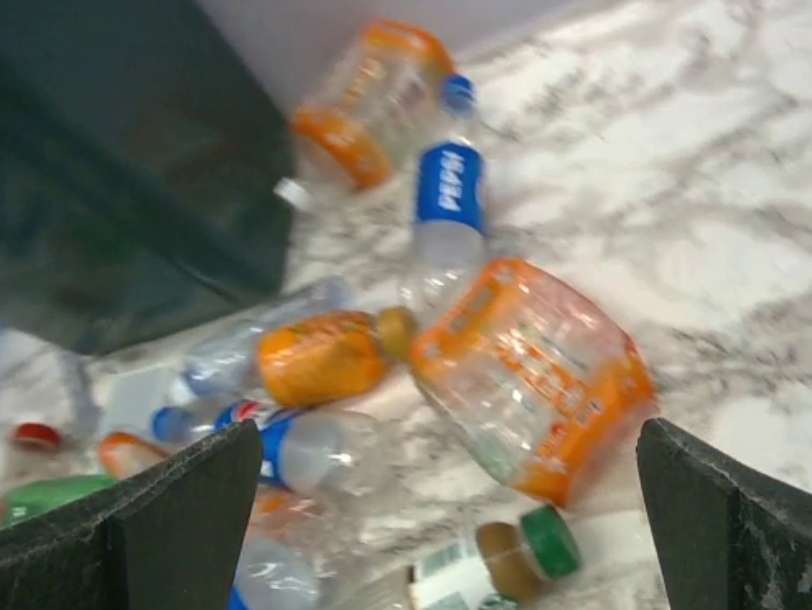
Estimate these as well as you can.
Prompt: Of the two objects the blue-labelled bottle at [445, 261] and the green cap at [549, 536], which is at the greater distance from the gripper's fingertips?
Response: the blue-labelled bottle

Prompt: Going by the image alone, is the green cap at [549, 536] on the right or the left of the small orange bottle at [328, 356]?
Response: right

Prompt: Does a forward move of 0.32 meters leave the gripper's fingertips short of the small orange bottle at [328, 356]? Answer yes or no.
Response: no

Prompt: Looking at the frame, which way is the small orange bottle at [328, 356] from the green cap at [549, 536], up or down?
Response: up

